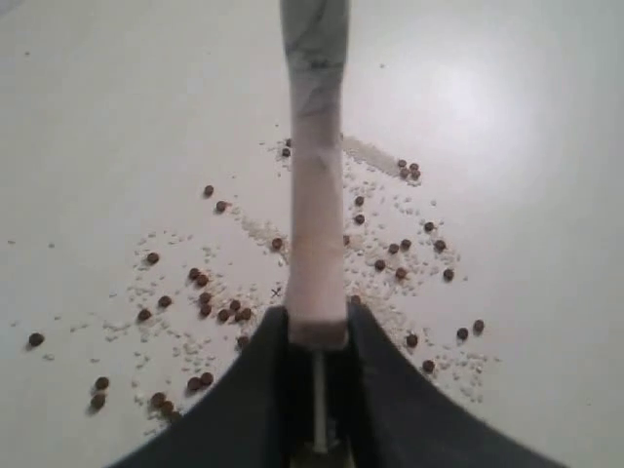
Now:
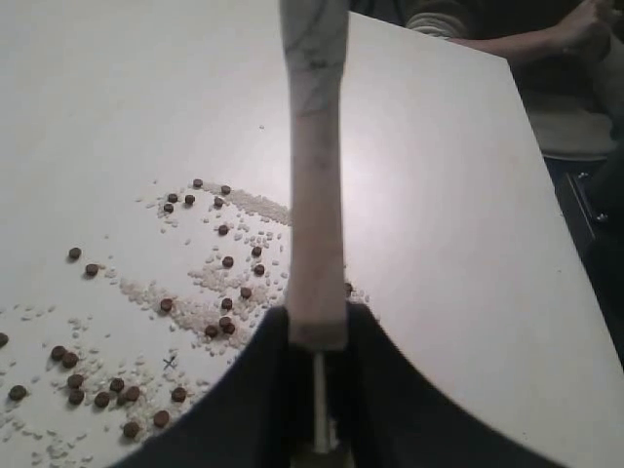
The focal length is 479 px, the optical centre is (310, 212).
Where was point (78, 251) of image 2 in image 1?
[211, 188]
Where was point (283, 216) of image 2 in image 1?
[389, 167]
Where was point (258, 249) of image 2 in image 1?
[361, 198]
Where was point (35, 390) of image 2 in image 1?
[177, 300]
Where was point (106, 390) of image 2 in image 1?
[227, 308]
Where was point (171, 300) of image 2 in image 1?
[281, 240]
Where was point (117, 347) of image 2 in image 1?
[237, 274]
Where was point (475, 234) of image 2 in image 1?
[595, 198]
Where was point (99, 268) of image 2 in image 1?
[227, 205]
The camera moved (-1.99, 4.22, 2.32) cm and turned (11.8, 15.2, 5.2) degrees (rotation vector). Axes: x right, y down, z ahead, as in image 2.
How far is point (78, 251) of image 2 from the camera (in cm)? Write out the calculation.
In image 1: (211, 188)
Lens distortion: small
With the camera's turn undone = (211, 188) rotated by (-11.8, -15.2, -5.2) degrees = (67, 307)
Shift in y = 307 − 251 = 56 px
Pixels from centre = 307 − 212 = 95 px
Depth = (focal length × move down − pixels from centre × move ahead) ÷ shift = (479 × 4.22 − 95 × 2.32) ÷ 56 = (2021.38 − 220.4) ÷ 56 = 1800.98 ÷ 56 = 32.2 cm
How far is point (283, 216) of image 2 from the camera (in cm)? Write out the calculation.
In image 1: (389, 167)
Lens distortion: small
With the camera's turn undone = (389, 167) rotated by (-11.8, -15.2, -5.2) degrees = (261, 265)
Shift in y = 265 − 216 = 49 px
Pixels from centre = 265 − 212 = 53 px
Depth = (focal length × move down − pixels from centre × move ahead) ÷ shift = (479 × 4.22 − 53 × 2.32) ÷ 49 = (2021.38 − 122.96) ÷ 49 = 1898.42 ÷ 49 = 38.7 cm
